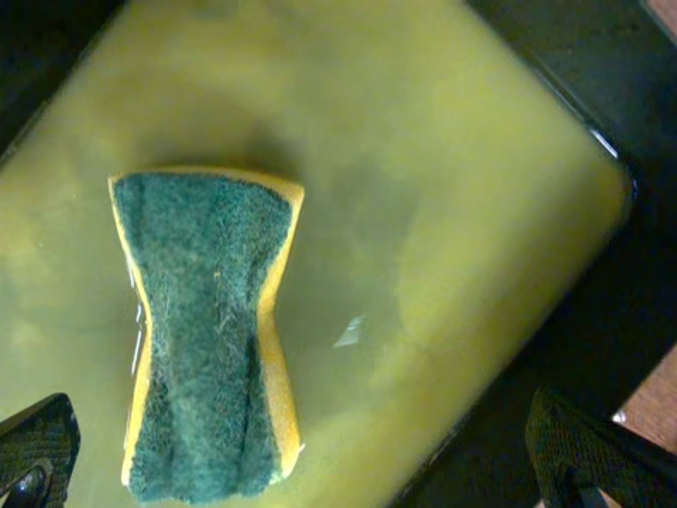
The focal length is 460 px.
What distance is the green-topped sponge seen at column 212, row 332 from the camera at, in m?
0.120 m
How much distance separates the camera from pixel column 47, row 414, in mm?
81 mm
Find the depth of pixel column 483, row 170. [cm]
15.9 cm
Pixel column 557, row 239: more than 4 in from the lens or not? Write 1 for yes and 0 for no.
1
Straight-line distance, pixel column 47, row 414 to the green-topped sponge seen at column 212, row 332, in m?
0.045 m
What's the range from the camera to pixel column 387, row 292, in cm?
15.8 cm
